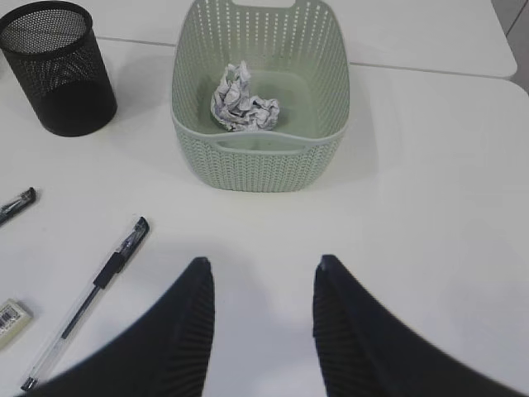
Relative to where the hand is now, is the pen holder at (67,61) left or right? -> The answer is left.
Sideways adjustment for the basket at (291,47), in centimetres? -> From here, 4.2 centimetres right.
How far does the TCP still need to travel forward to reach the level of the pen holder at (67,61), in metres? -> Around 0.271 metres to go.
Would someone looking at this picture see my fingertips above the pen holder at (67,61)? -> No.
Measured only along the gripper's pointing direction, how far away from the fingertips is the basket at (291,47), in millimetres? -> 394 millimetres from the fingertips.
